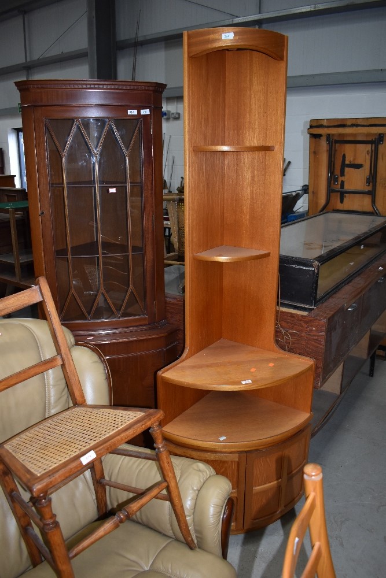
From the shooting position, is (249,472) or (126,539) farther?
(249,472)

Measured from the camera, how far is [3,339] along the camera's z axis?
1.50 m

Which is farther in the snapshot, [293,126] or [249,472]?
[293,126]

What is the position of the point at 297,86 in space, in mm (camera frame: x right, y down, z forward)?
(1185, -2294, 5625)

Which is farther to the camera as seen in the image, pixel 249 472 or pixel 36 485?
pixel 249 472

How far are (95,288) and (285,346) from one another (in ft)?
3.06

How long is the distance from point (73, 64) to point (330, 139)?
515cm

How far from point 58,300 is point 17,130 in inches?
322

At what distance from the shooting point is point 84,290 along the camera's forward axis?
236 centimetres

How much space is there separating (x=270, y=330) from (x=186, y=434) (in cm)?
58

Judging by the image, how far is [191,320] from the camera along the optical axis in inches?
82.7

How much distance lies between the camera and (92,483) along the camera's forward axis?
1615 millimetres

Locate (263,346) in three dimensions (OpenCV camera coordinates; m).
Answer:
(0.32, 0.26, 2.23)

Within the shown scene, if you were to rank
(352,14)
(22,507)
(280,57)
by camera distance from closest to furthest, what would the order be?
(22,507) → (280,57) → (352,14)

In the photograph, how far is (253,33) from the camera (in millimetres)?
1729

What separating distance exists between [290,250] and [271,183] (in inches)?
23.3

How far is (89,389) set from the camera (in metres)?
1.64

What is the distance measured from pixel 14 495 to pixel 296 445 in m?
1.21

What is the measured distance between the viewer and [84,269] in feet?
7.64

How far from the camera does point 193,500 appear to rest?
4.92ft

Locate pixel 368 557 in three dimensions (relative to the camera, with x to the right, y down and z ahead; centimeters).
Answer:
(70, 106, 197)

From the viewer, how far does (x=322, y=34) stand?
534 cm

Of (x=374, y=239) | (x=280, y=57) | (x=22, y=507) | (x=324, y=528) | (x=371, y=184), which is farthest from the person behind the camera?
(x=371, y=184)
